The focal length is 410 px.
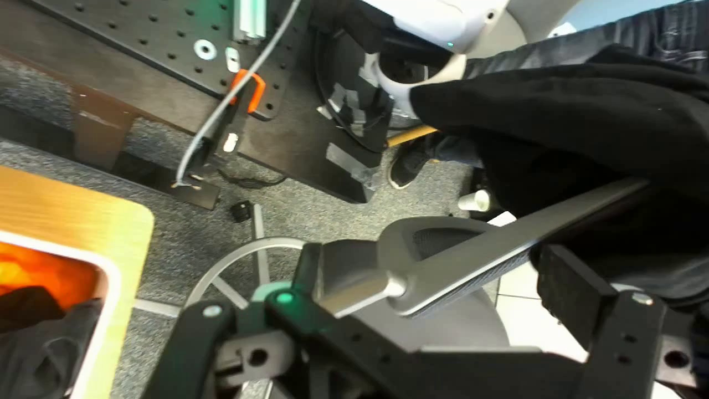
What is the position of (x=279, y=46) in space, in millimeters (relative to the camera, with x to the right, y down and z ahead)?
(-84, -171, 447)

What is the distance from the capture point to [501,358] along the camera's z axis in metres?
0.094

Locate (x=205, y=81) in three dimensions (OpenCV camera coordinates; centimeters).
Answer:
(-14.8, -11.8, 40.0)

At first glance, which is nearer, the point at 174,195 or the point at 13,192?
the point at 13,192

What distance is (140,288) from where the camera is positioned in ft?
3.540

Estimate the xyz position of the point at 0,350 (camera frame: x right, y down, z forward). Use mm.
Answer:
(-293, 123, 335)

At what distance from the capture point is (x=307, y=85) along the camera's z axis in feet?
1.562

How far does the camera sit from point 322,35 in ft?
1.593

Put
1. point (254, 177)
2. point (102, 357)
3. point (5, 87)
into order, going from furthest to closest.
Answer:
point (254, 177)
point (5, 87)
point (102, 357)

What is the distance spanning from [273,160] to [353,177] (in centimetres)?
10.5

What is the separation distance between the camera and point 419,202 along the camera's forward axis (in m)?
1.686

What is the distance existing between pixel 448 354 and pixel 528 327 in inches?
71.38

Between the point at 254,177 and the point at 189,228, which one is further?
the point at 254,177

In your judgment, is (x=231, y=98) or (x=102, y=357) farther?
(x=102, y=357)

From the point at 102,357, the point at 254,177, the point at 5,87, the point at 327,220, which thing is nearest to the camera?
the point at 102,357

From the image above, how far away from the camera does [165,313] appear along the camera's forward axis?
1.004 meters

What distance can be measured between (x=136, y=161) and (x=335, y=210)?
64.7cm

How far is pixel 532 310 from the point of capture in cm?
170.7

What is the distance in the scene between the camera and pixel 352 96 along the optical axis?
51.0 cm

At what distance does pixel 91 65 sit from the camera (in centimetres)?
35.4

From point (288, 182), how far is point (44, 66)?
1.016 m

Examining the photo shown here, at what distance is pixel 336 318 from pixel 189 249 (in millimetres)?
1160

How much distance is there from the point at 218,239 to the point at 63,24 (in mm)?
909
